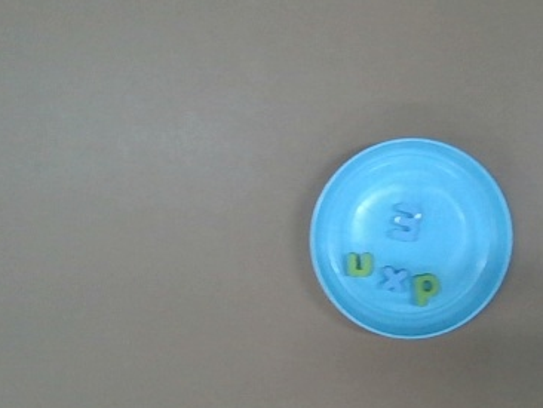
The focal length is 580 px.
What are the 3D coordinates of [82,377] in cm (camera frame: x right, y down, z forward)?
(-19.7, 18.3, 62.3)

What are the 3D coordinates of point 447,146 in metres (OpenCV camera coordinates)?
(0.172, -0.057, 0.550)

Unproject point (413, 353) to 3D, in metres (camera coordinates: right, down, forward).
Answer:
(0.148, 0.157, 0.582)

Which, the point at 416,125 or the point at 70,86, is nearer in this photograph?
the point at 416,125

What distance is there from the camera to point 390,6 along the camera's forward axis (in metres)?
0.581

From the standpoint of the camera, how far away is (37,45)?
2.042 ft

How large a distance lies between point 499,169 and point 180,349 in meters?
0.380

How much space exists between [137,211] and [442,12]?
1.216ft

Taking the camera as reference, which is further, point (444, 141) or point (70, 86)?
point (70, 86)

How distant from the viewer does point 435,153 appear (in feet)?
1.844

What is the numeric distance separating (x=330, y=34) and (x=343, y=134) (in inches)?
3.94

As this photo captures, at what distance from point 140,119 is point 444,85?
0.310 metres

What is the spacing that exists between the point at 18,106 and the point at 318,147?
0.305 metres

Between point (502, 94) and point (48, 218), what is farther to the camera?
point (48, 218)

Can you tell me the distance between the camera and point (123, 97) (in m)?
0.613

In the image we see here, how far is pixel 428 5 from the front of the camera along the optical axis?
1.893 ft

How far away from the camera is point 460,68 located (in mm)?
574

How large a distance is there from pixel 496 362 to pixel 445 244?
13.9 cm

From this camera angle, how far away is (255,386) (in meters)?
0.602

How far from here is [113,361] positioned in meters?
0.619

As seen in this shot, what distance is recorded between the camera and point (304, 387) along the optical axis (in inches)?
23.45
